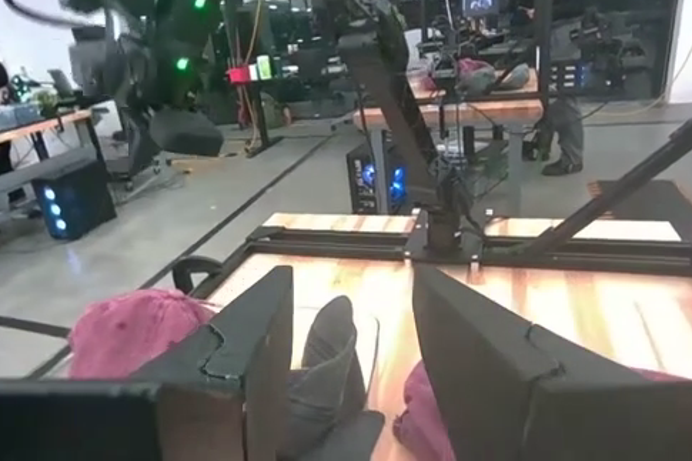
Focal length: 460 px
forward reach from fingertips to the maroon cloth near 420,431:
0.24 meters
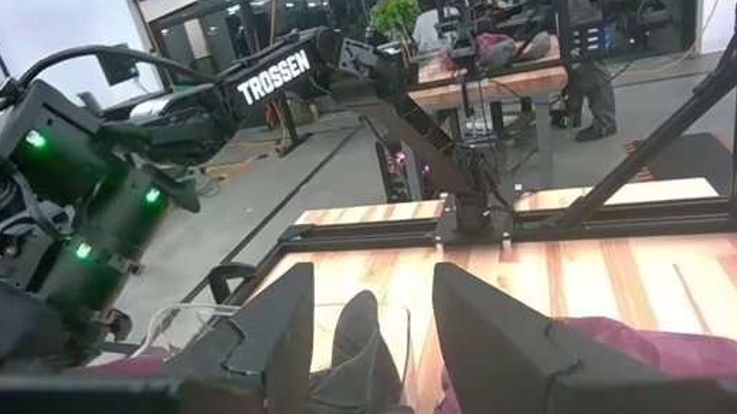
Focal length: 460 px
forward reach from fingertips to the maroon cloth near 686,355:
0.25 meters
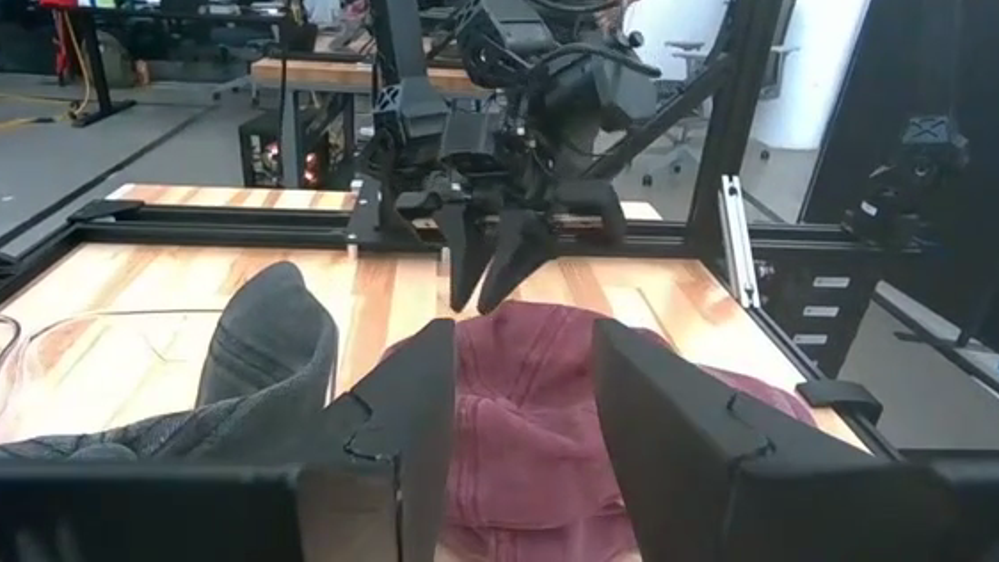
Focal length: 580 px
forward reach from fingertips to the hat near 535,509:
0.13 meters
